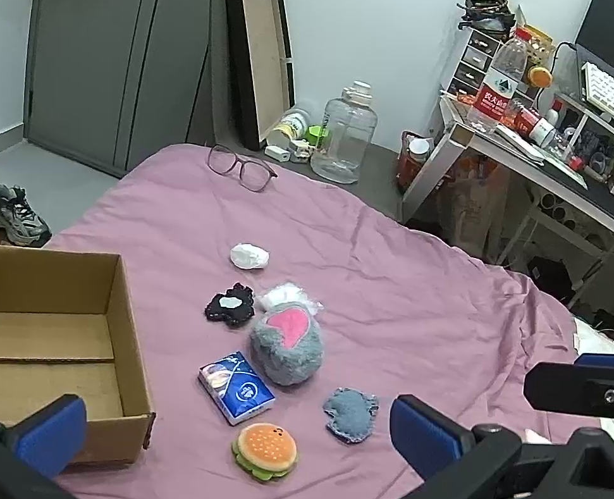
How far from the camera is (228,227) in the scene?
0.721 meters

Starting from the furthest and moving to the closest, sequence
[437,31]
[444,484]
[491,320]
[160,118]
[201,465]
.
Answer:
[160,118] > [437,31] > [491,320] > [201,465] > [444,484]

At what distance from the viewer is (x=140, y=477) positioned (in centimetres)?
37.7

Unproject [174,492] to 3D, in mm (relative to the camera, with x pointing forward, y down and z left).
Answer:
(375, 222, 116)

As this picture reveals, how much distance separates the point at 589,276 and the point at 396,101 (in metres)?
0.745

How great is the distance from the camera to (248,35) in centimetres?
94.8

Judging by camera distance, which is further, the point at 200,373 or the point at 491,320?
the point at 491,320

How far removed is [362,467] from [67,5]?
1.651 metres

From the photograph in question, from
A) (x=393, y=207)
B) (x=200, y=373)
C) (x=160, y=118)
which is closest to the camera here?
(x=200, y=373)

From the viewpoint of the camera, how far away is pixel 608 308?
1.347m

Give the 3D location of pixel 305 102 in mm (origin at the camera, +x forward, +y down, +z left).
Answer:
(1364, -440, -2)

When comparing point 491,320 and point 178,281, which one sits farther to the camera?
point 491,320

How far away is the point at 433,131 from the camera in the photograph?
4.169 ft

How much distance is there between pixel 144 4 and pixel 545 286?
151.3 cm

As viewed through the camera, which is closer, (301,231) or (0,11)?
(301,231)

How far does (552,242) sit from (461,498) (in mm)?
1472

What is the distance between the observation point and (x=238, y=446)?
42.0cm

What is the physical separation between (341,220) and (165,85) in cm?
90.9

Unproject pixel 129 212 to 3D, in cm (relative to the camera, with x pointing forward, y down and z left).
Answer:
(67.6, -5.8, 26.6)

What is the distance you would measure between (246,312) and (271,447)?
0.195 metres

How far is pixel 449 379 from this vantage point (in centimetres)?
60.1

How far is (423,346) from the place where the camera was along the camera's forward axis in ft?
2.106

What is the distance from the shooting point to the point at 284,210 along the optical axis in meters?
0.813
